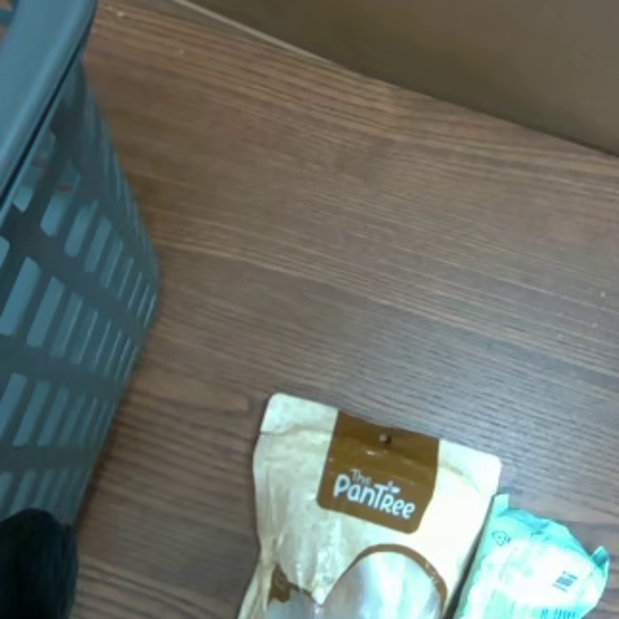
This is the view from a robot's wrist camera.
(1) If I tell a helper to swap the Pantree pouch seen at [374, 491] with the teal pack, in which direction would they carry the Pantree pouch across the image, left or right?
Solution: Right.
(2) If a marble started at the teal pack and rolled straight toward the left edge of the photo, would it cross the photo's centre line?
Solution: Yes.
